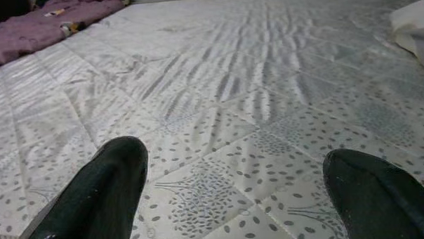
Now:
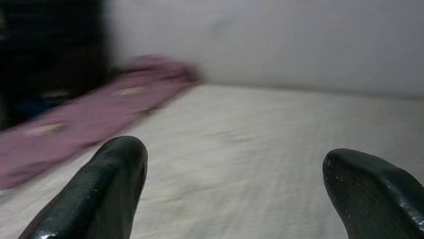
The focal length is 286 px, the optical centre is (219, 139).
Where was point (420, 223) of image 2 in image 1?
on the gripper
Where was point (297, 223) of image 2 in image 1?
[260, 54]
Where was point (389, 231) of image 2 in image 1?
on the gripper
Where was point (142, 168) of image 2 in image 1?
on the gripper
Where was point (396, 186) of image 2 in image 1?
on the gripper
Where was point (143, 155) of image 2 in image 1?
on the gripper
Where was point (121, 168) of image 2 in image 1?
on the gripper
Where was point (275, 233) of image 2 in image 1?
[240, 62]
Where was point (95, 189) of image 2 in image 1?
on the gripper
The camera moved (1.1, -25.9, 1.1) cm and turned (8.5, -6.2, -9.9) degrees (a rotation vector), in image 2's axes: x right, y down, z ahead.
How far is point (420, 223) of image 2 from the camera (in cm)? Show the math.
Same point in image 1: it moves with the camera, so can't triangulate
Depth by eye ≈ 5.9 cm
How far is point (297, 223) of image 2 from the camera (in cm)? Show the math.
Same point in image 1: (260, 54)
Lens distortion: small
Without the rotation = (260, 54) rotated by (-8.5, 6.2, 9.9) degrees = (301, 108)
Disparity in y = 108 - 223 = -115 px
Pixels from centre = 108 - 139 = -31 px
Depth = (focal length · move down - pixels from centre · move ahead) / disparity = (286 · (-25.9) - (-31) · 1.1) / (-115) = (-7407.4 - (-34.1)) / (-115) = -7373.3 / (-115) = 64.1 cm
